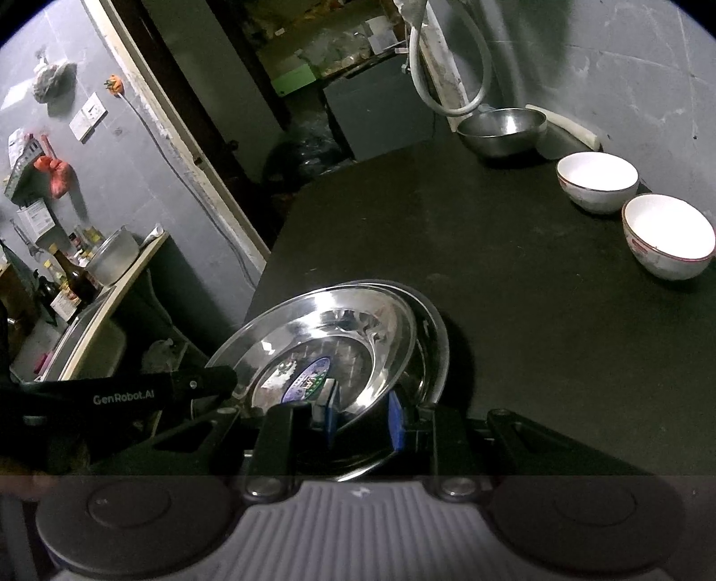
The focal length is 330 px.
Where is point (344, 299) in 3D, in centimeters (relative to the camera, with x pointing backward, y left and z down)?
(-23.7, 1.4, -0.8)

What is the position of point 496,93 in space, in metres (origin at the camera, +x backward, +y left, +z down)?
(-0.626, -0.318, -0.521)

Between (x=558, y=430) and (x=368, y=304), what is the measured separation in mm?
147

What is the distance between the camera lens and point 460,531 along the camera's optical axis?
0.139 feet

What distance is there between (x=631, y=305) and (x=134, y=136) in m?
1.180

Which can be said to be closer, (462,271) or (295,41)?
(462,271)

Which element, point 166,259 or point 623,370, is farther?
point 166,259

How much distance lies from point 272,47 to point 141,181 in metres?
1.363

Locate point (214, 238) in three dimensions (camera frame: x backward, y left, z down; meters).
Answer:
(-1.014, 0.502, -0.240)

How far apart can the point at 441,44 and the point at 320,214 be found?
21.98 inches

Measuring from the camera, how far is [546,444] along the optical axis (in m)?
0.069

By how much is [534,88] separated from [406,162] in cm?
30.7

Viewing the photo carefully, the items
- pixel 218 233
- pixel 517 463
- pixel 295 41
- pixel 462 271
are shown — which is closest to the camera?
pixel 517 463

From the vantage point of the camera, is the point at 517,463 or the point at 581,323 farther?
the point at 581,323

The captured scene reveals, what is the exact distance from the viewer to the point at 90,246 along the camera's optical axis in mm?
974

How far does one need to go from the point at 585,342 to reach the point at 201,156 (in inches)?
41.40

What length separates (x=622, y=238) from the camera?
22.9 cm

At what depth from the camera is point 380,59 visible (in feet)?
3.047

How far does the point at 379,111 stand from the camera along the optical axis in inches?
40.81

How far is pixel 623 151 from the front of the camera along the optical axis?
280 mm

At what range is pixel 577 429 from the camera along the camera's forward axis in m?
0.157

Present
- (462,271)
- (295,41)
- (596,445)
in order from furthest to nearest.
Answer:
(295,41) → (462,271) → (596,445)

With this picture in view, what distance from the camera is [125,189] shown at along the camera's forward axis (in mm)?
853
